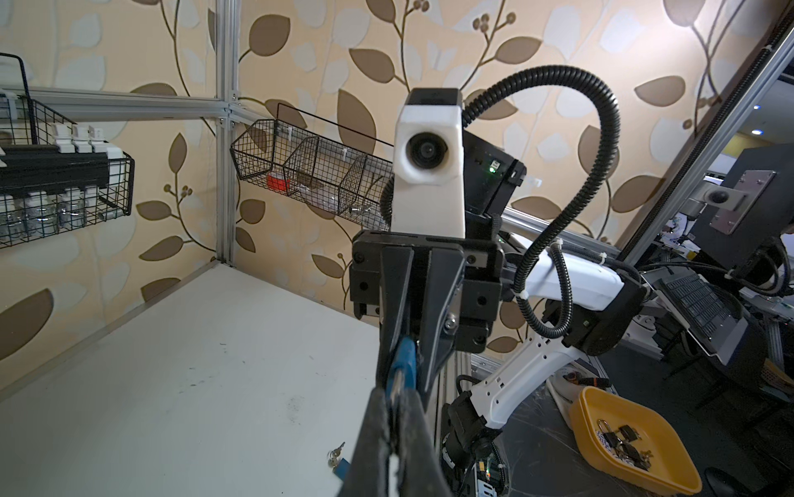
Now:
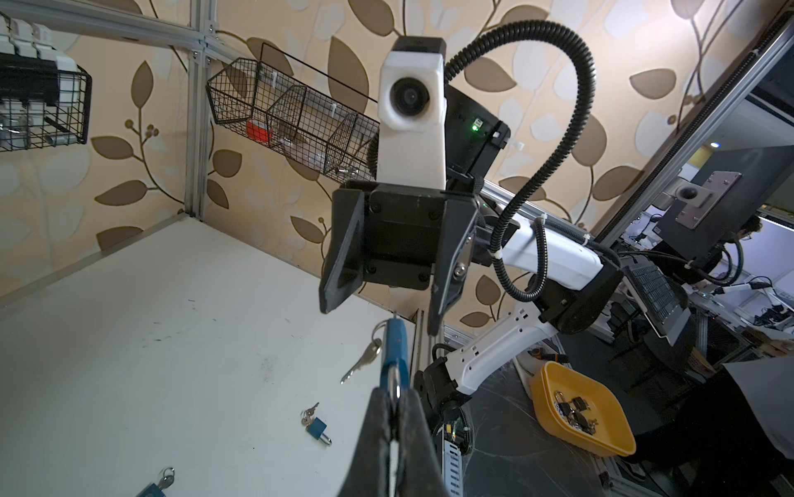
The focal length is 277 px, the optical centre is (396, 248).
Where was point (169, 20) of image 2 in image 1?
[199, 96]
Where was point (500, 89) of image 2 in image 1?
[501, 116]
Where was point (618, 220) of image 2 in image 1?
[643, 231]
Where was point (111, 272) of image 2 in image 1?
[153, 322]
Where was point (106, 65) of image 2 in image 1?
[148, 143]
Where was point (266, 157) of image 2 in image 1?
[287, 202]
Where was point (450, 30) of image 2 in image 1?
[447, 69]
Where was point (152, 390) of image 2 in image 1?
[188, 435]
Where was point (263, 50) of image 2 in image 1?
[279, 109]
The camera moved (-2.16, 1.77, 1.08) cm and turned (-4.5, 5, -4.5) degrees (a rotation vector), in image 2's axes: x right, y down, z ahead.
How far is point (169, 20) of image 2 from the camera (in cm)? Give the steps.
In image 1: (199, 96)
Lens distortion: small, but non-square pixels can throw off triangulation
Estimated depth ≈ 55.4 cm
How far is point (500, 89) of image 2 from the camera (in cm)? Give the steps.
In image 1: (501, 116)
Lens distortion: small, but non-square pixels can throw off triangulation
Estimated depth ≈ 58.7 cm
